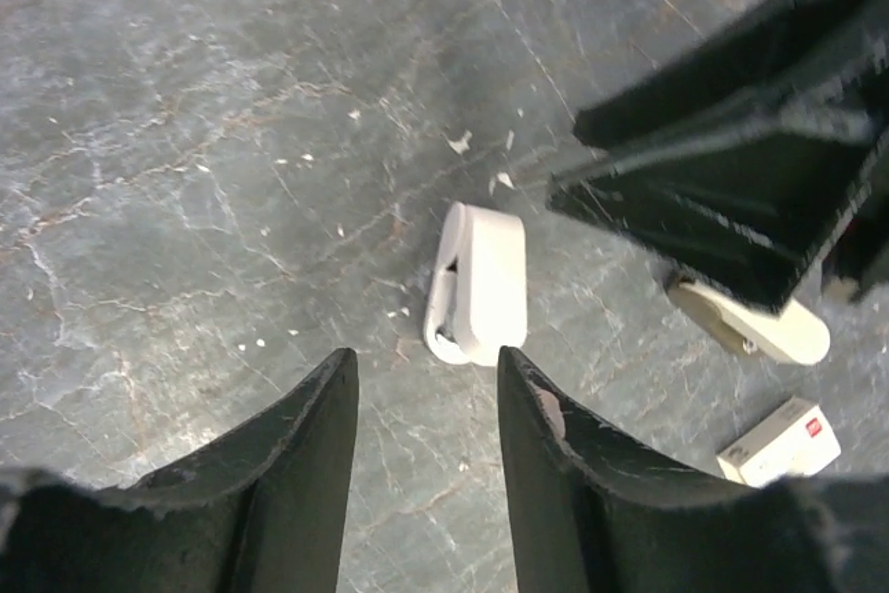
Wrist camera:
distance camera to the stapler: 8.7 inches
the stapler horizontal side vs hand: Right
